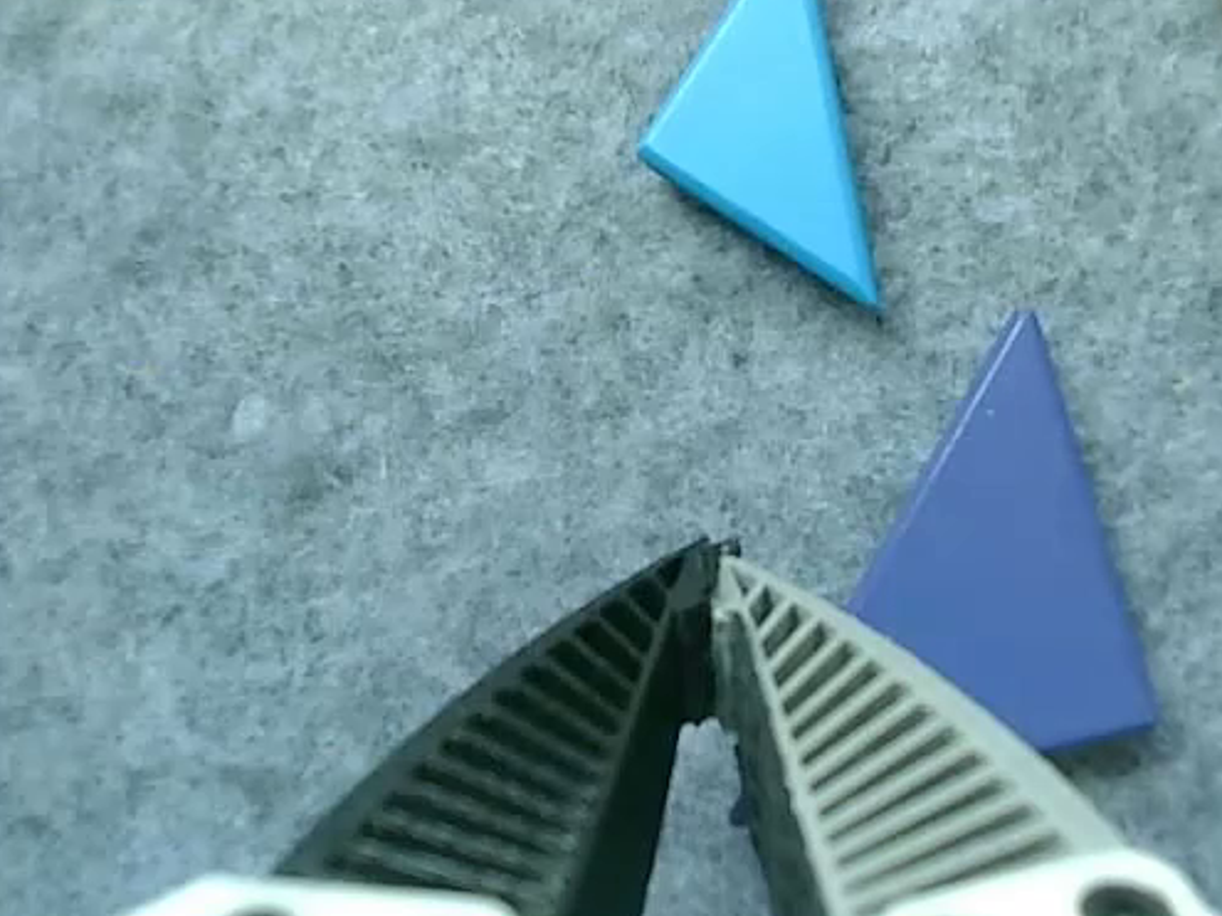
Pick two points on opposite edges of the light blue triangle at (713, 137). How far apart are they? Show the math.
Physical size ~ 2.4 cm
Opposite edges: (639, 152), (843, 112)
Size in pixels = sqrt((843 - 639)**2 + (152 - 112)**2) = 208 px
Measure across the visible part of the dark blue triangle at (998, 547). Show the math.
Physical size ~ 2.7 cm
Opposite edges: (854, 593), (1099, 516)
Size in pixels = sqrt((1099 - 854)**2 + (593 - 516)**2) = 257 px
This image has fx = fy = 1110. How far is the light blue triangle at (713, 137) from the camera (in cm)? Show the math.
Distance = focal length * physical size / size in pixels = 1110 * 2.4 / 208 = 12.8 cm
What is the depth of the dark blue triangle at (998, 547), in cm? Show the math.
Distance = focal length * physical size / size in pixels = 1110 * 2.7 / 257 = 11.7 cm
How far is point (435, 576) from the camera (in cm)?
14.3
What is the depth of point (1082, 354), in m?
0.13
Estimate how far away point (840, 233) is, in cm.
12.6
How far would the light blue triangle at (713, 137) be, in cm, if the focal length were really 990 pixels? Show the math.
Distance = focal length * physical size / size in pixels = 990 * 2.4 / 208 = 11.4 cm
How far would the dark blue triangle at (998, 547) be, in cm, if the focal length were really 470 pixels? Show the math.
Distance = focal length * physical size / size in pixels = 470 * 2.7 / 257 = 4.9 cm
